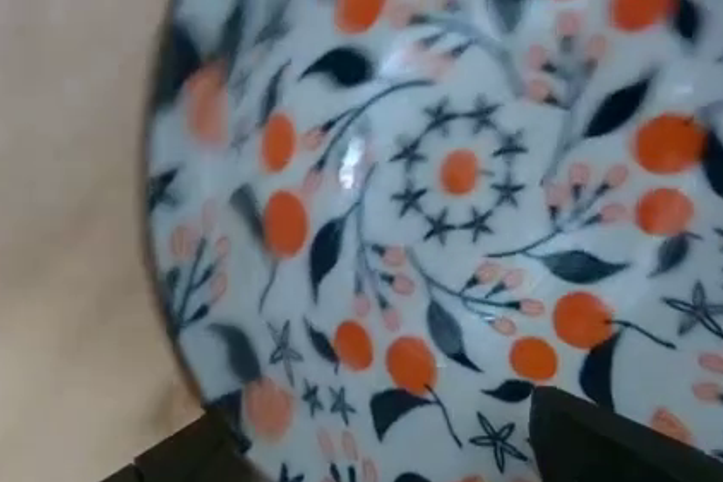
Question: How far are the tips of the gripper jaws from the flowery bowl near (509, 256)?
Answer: about 5.1 cm

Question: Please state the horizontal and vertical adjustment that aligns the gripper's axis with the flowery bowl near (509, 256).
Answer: 3.1 cm right, then 2.2 cm up

